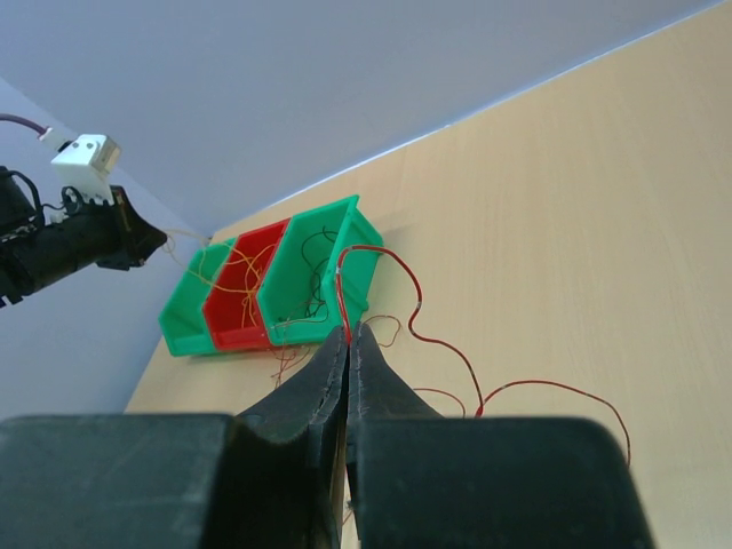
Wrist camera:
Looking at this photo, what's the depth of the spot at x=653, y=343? ~33.8 centimeters.
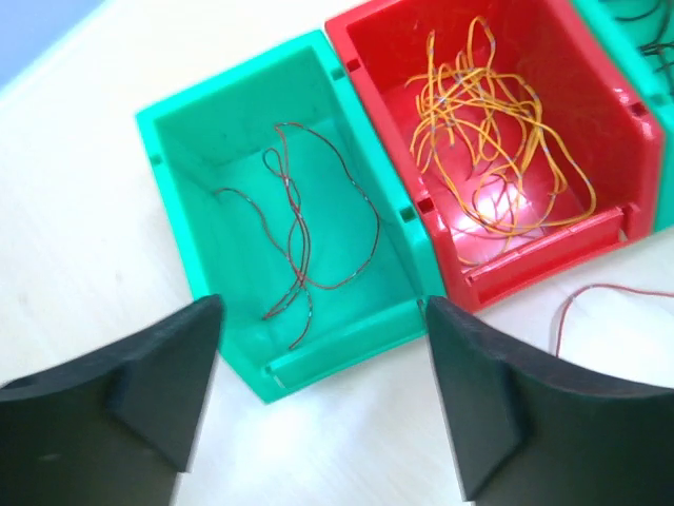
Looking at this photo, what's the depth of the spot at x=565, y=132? ~24.7 centimeters.
